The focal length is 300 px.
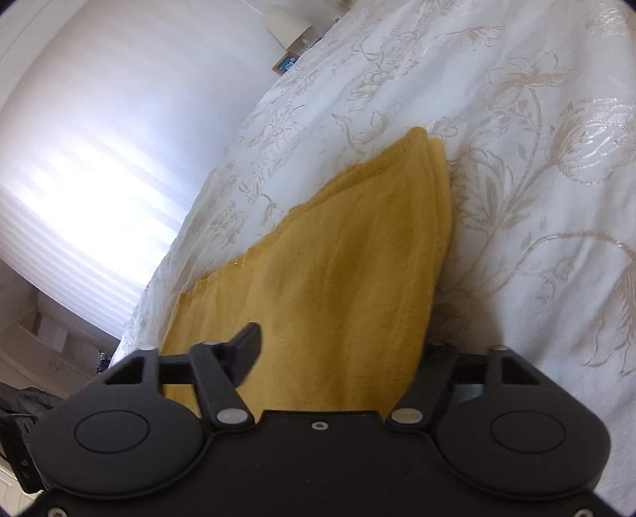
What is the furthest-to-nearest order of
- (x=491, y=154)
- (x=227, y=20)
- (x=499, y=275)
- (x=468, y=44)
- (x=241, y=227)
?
(x=227, y=20) > (x=241, y=227) > (x=468, y=44) > (x=491, y=154) > (x=499, y=275)

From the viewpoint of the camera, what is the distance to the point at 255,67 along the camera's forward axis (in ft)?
4.525

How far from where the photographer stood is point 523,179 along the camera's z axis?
108 mm

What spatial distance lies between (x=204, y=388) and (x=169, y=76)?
169.5 cm

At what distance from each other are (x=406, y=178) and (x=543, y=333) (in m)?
0.100

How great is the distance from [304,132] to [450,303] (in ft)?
1.004

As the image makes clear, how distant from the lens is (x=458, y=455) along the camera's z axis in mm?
42

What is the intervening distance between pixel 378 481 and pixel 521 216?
112mm

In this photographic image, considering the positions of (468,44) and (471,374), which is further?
(468,44)

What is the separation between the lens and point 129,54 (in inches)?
40.99

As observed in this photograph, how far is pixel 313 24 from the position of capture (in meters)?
1.222

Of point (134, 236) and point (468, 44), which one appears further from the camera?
point (134, 236)

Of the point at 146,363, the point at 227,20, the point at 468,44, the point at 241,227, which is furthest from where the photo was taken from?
the point at 227,20

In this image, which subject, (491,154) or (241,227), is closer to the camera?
(491,154)

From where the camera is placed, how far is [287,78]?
0.710 meters

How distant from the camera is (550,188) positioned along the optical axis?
94mm

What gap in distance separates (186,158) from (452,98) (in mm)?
1471

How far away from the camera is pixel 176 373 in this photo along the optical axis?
0.278 feet

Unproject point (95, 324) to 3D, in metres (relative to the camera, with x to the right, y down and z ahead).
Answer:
(-1.666, 0.460, 1.697)

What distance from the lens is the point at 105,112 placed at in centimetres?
108.3

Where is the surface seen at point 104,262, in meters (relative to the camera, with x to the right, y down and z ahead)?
(-1.158, 0.001, 1.279)

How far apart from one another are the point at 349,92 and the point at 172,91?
140.4cm

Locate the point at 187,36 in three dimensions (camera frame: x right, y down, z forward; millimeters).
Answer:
(-737, -1243, 1156)
